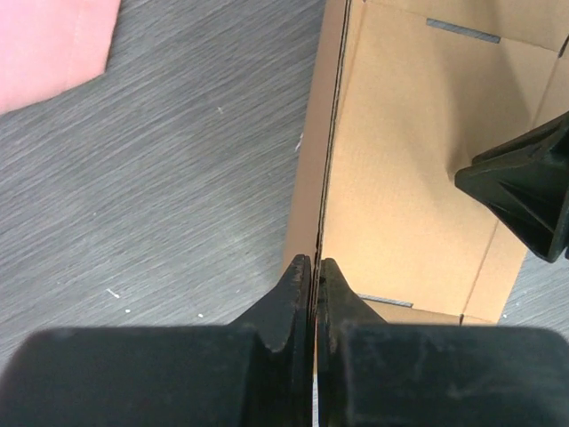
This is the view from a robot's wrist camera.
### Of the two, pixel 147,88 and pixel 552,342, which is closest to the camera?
pixel 552,342

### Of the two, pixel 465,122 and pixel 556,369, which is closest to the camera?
pixel 556,369

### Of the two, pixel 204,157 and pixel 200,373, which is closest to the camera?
pixel 200,373

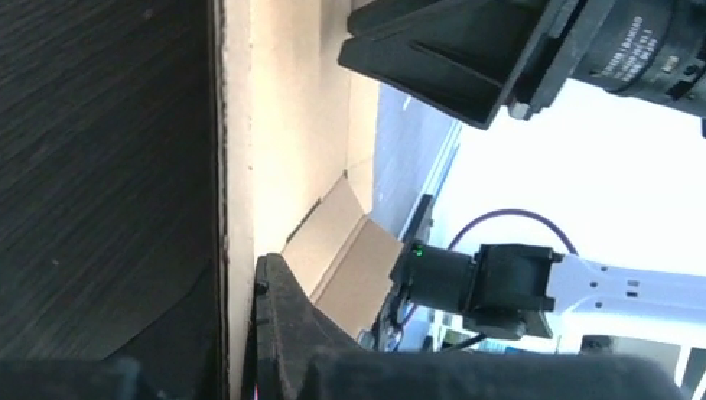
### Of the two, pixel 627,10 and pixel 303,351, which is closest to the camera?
pixel 303,351

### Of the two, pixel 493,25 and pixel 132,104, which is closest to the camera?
pixel 132,104

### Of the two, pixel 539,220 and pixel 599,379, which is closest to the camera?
pixel 599,379

